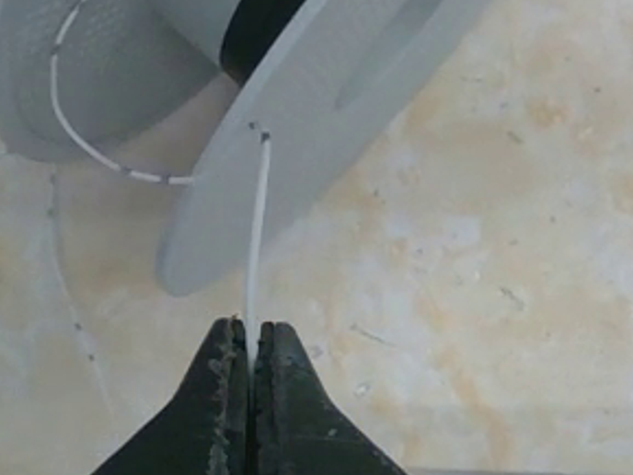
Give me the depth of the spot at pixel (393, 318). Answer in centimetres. 37.8 cm.
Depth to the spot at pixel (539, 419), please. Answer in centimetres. 37.3 cm.
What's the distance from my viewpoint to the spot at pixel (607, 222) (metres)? 0.373 m.
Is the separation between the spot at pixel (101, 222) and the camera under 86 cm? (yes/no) Yes.
